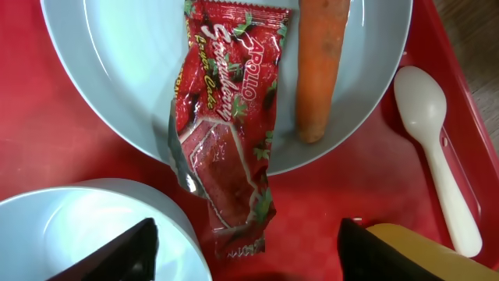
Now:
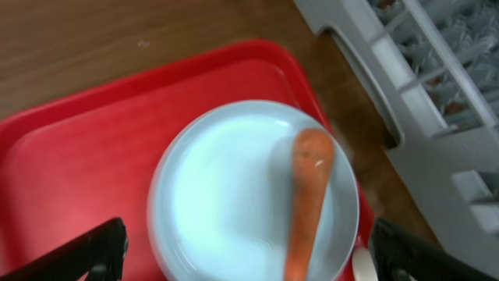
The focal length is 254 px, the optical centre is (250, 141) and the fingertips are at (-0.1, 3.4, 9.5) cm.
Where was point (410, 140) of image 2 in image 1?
out of view
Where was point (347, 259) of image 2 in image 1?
[388, 81]
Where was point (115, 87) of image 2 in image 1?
out of view
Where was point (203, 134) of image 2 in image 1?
out of view
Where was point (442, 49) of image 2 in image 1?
out of view
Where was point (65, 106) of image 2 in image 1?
out of view
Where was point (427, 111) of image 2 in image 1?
out of view
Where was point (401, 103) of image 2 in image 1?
out of view
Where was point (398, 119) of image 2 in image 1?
out of view
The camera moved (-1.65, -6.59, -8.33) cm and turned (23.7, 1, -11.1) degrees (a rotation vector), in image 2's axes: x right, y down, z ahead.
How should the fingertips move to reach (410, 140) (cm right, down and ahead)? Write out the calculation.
In image 1: out of view, so can't triangulate
Depth by eye: about 24.4 cm
Right of the camera: about 15.6 cm
Down from the camera: about 0.0 cm
From the fingertips = (right, down, depth) - fingertips = (15.6, 0.0, 24.4) - (-0.1, 3.4, 9.5) = (15.7, -3.4, 14.9) cm
Between the fingers? no
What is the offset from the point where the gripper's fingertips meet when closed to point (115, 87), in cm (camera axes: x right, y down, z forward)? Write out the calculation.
In image 1: out of view, so can't triangulate
Depth by eye: about 23.2 cm
Right of the camera: about -12.5 cm
Down from the camera: about -5.0 cm
From the fingertips = (right, down, depth) - fingertips = (-12.5, -5.0, 23.2) - (-0.1, 3.4, 9.5) = (-12.4, -8.4, 13.7) cm
Between the fingers? no
